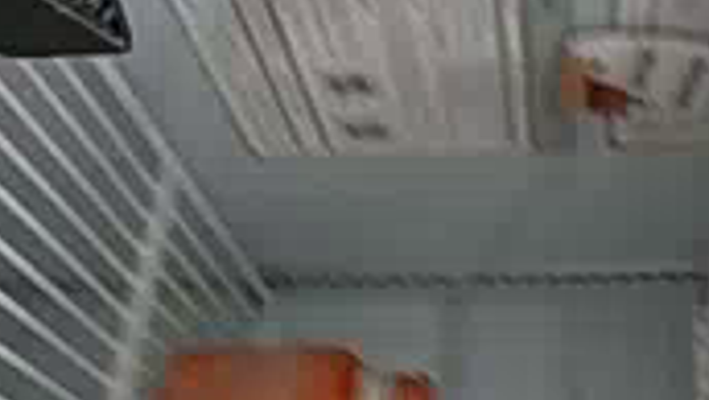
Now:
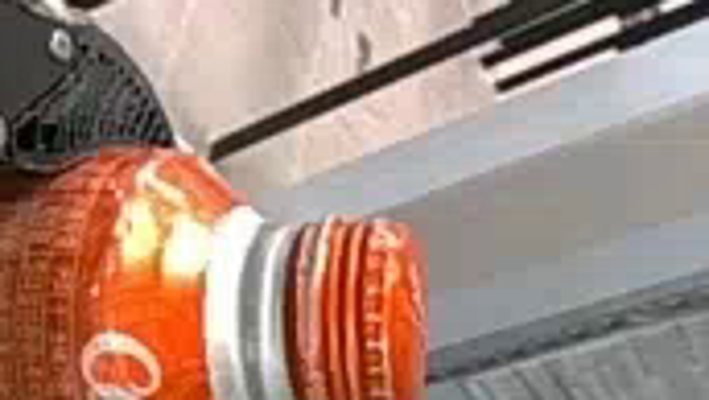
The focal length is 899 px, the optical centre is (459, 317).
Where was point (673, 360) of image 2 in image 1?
out of view
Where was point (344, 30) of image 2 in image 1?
out of view
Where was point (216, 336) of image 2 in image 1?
out of view
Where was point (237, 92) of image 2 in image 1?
out of view
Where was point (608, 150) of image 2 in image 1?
out of view
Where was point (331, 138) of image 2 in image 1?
out of view
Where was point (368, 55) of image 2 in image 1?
out of view
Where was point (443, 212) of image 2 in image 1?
out of view
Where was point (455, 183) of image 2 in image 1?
out of view
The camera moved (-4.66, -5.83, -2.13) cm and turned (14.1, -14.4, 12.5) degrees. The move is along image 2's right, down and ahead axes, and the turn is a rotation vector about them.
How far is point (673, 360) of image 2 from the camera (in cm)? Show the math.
In image 1: out of view, so can't triangulate
Estimated depth ≈ 39.2 cm
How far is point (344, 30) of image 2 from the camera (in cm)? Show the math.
In image 1: out of view, so can't triangulate
Estimated depth ≈ 207.0 cm
